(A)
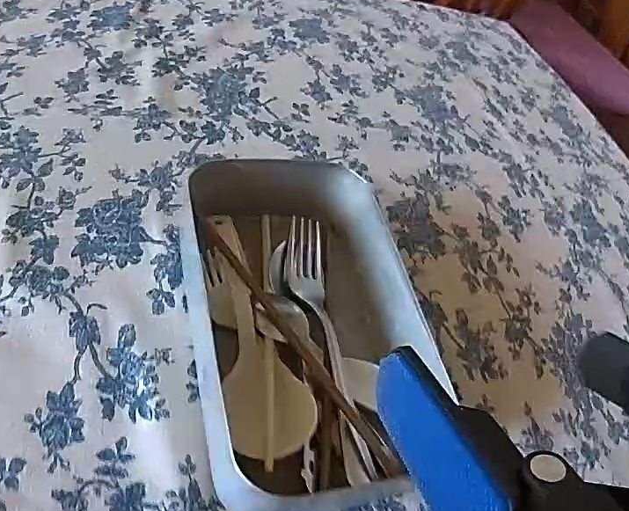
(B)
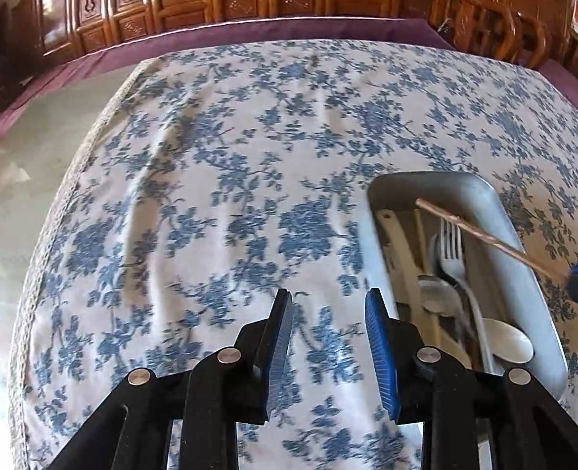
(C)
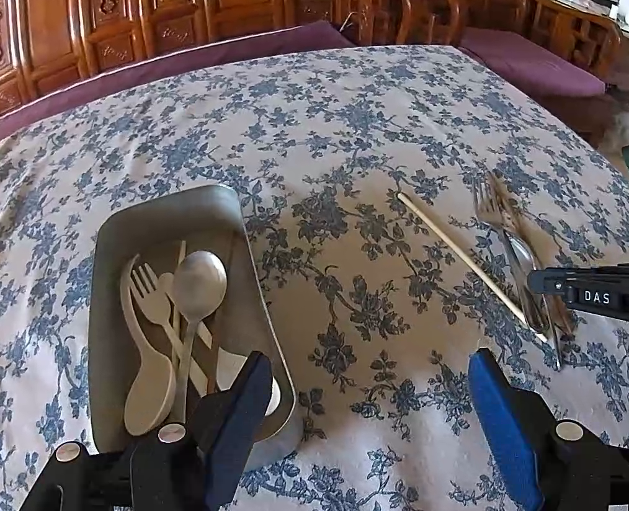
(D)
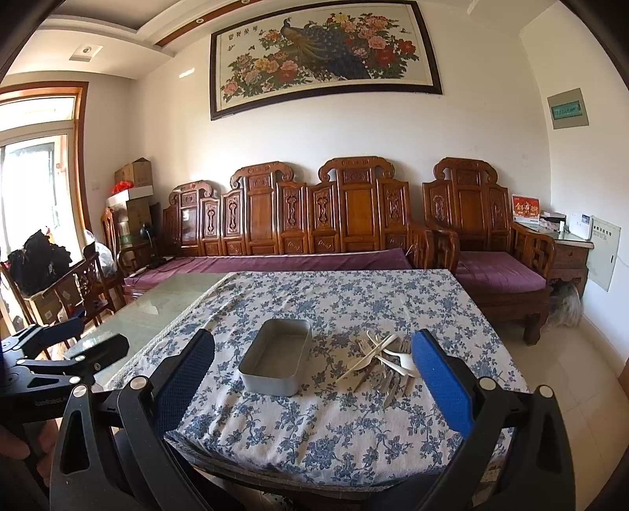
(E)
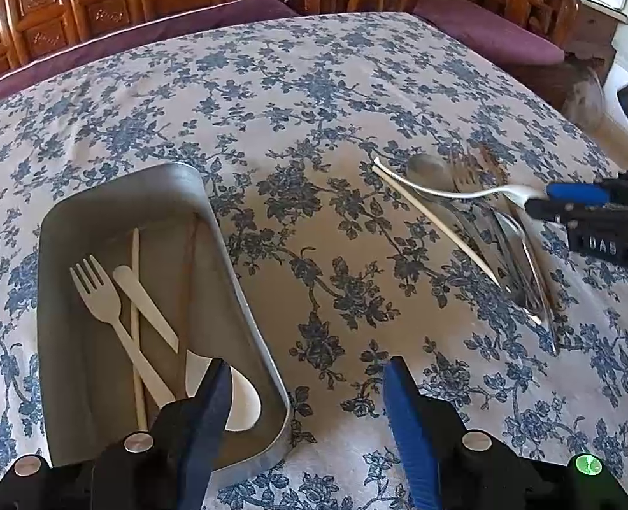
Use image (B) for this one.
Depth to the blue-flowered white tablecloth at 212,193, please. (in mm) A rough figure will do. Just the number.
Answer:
305
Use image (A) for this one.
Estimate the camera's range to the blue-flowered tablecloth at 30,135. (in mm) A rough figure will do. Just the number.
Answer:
374
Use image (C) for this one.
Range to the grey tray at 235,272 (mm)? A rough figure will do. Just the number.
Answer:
312
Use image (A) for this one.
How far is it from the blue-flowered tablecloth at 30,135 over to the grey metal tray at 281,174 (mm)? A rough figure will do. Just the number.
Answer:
202
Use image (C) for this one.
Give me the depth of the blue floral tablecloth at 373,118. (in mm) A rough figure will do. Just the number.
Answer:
477
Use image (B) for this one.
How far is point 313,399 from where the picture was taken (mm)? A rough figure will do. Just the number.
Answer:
195
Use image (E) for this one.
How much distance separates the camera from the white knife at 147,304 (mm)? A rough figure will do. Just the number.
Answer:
244
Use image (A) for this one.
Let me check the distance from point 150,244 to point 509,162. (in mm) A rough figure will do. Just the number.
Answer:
388
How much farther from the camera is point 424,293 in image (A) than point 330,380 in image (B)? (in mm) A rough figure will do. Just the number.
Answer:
190
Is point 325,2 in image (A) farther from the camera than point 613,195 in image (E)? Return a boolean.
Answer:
true
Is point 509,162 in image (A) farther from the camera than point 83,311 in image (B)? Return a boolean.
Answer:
true
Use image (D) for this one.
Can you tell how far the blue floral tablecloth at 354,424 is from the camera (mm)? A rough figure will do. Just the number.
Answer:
352
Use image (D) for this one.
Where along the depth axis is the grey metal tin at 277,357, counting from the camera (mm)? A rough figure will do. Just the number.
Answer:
548
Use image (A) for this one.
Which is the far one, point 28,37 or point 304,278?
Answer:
point 28,37
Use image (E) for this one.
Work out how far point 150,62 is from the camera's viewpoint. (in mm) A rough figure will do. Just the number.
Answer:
510
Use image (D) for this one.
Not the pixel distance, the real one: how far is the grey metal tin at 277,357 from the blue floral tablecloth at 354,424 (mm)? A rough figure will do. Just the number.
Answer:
257
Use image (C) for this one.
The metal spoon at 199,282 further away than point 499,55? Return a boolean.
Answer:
false
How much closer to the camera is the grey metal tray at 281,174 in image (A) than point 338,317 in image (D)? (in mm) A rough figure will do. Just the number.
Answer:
335
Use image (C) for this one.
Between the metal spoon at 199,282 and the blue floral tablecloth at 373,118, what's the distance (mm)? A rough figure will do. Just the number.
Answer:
326
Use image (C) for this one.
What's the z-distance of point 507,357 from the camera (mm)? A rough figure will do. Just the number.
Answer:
248
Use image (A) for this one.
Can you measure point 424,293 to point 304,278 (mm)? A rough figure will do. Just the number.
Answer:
99
